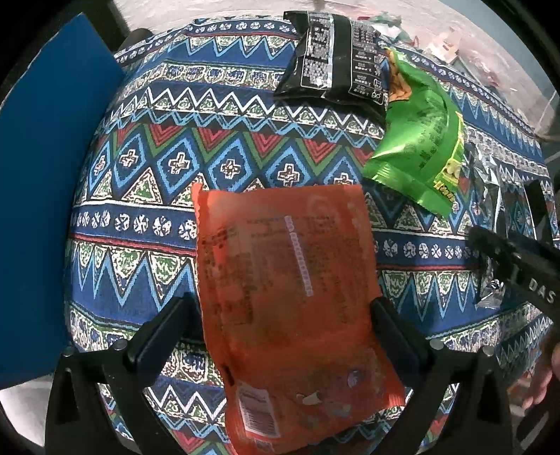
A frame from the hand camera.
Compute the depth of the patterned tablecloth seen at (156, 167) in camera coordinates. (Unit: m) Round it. 0.12 m
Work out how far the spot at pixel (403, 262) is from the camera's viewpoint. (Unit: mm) 128 mm
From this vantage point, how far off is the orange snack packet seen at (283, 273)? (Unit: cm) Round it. 10 cm
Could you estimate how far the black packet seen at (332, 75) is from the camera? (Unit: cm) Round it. 12 cm
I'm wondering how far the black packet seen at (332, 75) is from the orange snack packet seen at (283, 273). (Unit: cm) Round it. 14 cm
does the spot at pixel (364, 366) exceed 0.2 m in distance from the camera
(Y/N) N
